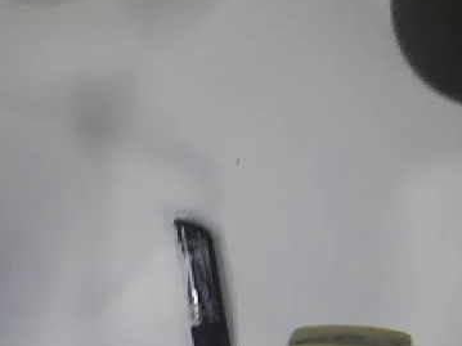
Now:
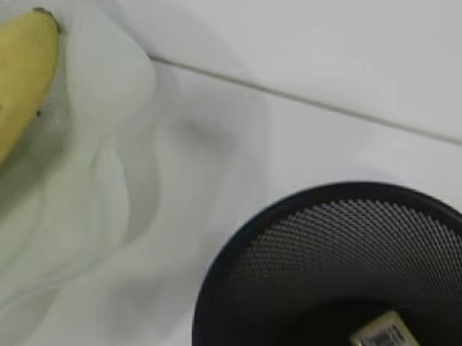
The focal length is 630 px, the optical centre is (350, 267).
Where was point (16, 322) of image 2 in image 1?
out of view
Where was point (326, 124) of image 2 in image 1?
out of view
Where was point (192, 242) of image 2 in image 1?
out of view
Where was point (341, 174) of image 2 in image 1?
out of view
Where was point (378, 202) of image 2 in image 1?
out of view
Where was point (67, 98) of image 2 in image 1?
out of view
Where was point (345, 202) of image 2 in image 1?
out of view
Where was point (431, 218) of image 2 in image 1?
out of view
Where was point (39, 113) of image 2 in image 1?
out of view
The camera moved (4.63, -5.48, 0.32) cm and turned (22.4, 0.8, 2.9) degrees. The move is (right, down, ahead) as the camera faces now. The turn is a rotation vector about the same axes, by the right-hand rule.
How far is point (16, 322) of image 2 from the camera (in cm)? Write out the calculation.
In image 1: out of view, so can't triangulate
Depth by eye ≈ 26.7 cm
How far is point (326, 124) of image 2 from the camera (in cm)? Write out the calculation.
In image 1: out of view, so can't triangulate
Depth by eye ≈ 30.0 cm
